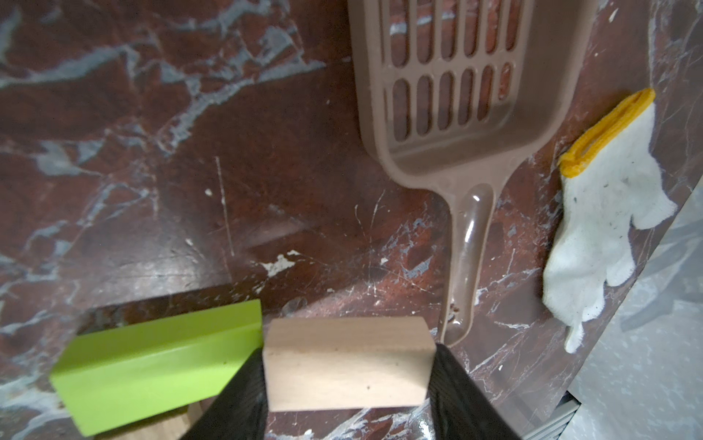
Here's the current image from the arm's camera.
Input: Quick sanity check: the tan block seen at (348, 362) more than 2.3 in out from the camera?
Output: yes
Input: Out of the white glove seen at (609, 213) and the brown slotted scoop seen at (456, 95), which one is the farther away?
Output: white glove
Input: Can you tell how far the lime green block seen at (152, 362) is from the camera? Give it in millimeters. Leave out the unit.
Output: 83
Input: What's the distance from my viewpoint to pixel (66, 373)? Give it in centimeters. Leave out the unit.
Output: 7.4
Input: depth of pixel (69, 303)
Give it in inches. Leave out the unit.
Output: 3.2
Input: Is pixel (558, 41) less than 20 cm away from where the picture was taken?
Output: yes
